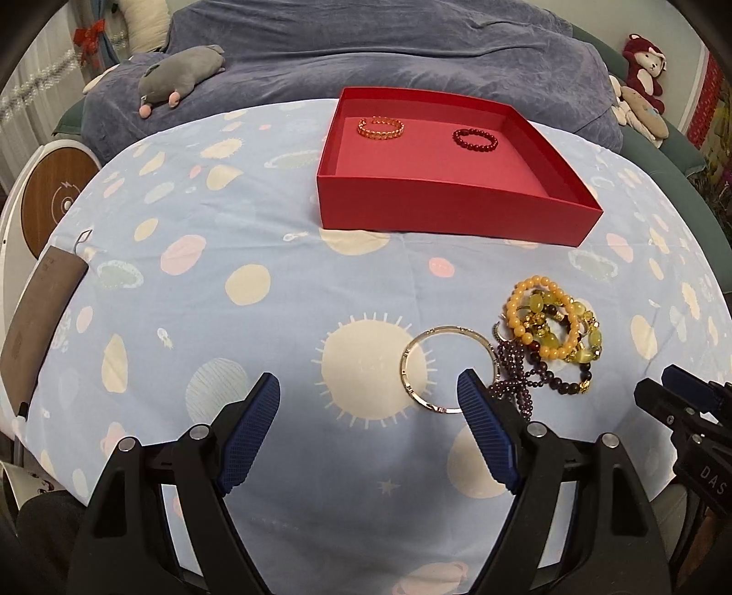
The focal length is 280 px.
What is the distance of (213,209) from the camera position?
0.754 ft

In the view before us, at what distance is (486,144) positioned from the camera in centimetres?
30.7

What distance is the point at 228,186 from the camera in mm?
247

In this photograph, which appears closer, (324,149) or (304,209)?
(324,149)

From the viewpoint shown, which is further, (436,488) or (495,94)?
(495,94)

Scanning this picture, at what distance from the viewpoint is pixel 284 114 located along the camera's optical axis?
355 millimetres

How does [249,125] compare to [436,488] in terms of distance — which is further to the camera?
[249,125]

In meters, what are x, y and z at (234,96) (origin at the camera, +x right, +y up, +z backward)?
(-0.420, 0.636, -0.649)

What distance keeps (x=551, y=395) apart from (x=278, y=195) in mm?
269

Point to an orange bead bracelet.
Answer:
(540, 321)

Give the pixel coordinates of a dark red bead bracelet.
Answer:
[475,138]

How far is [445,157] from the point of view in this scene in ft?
0.924

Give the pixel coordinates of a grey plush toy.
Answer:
(179, 78)

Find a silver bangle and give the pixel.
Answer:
(446, 369)

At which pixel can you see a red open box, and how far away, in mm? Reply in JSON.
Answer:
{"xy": [458, 208], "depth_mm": 189}

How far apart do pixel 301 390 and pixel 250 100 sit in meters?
0.899

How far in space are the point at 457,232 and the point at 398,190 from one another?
0.063 metres

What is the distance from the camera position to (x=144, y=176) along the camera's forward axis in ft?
0.930

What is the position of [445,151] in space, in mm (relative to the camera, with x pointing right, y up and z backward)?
(92, 171, -289)

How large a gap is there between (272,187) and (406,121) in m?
0.217

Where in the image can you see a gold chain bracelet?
(381, 127)

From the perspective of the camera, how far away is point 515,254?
0.204m

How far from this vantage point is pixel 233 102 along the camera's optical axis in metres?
0.656
